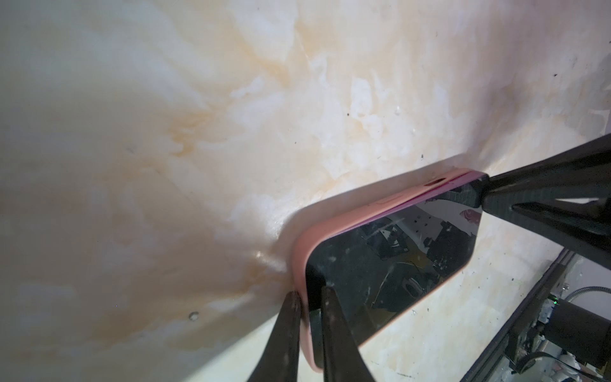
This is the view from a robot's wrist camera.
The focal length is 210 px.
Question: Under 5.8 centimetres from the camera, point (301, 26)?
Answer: No.

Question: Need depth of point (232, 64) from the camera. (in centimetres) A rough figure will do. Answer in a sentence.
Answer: I'd estimate 7 centimetres.

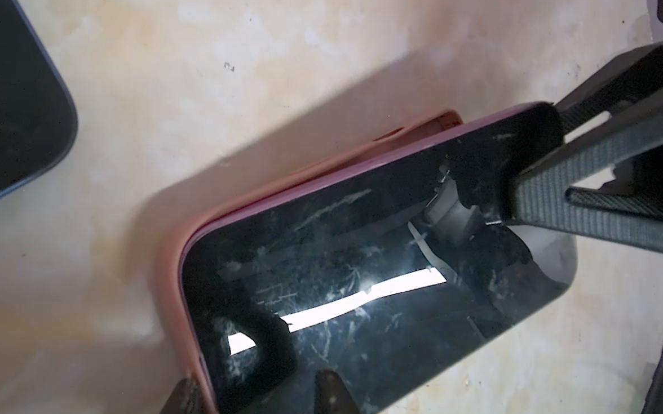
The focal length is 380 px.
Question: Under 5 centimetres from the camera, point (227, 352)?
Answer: No.

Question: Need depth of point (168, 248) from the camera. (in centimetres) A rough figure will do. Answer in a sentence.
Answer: I'd estimate 9 centimetres.

